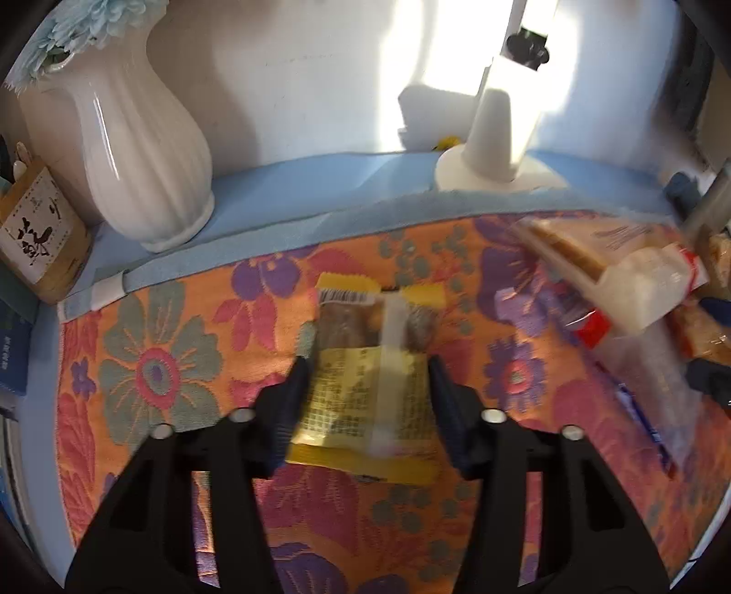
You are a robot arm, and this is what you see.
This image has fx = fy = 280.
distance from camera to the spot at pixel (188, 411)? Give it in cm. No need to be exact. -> The spot at pixel (188, 411) sits about 11 centimetres away.
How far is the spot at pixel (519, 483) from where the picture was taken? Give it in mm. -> 47 millimetres from the camera.
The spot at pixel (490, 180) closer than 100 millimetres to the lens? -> no
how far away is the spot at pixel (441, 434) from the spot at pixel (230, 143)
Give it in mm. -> Approximately 245 millimetres.
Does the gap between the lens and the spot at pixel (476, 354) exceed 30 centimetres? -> no
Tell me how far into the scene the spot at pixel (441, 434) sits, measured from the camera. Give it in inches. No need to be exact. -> 3 inches or so.
